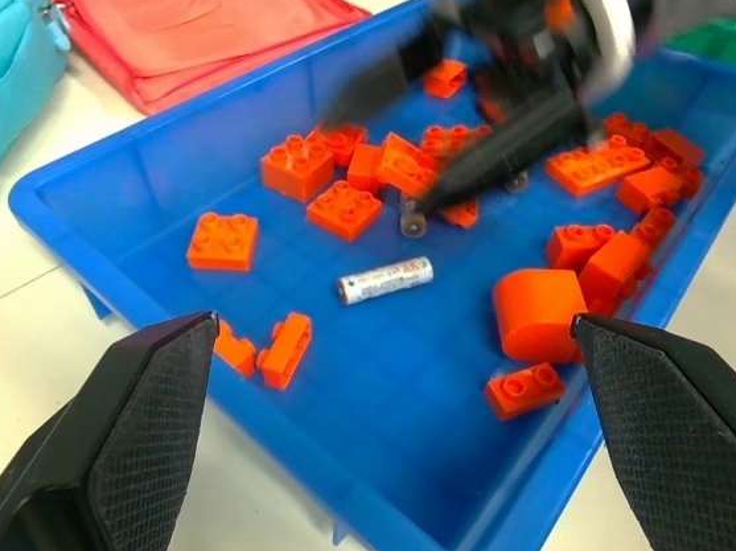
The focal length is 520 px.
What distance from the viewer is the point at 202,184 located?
0.281 m

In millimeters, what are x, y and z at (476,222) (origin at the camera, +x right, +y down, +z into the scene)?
(61, -30, 298)

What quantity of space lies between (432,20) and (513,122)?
0.244 ft

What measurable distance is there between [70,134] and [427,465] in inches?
12.07

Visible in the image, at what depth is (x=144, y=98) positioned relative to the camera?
35.8cm

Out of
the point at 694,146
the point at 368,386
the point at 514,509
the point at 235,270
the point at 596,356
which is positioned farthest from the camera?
the point at 694,146

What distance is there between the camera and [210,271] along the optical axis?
0.857ft

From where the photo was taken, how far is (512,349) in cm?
23.3

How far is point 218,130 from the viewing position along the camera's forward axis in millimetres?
273

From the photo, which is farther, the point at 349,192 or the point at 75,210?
the point at 349,192

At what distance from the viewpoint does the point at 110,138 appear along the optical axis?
235 mm

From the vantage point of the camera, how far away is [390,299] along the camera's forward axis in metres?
0.258

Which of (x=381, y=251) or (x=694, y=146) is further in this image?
(x=694, y=146)

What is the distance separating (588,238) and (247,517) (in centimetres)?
20.8

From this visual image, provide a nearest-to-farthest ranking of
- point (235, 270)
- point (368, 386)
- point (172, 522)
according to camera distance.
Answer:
point (172, 522) → point (368, 386) → point (235, 270)

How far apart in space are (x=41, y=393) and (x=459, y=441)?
177 millimetres

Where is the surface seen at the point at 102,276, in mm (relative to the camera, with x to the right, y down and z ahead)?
(-95, 0, 183)

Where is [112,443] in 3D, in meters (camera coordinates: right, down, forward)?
(-0.030, 0.020, 0.060)

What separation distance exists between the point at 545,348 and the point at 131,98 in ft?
1.015

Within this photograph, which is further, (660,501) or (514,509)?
(514,509)

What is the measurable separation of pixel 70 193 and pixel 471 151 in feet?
0.564

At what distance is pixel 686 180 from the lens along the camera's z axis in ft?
1.054

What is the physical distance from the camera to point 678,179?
1.038 ft
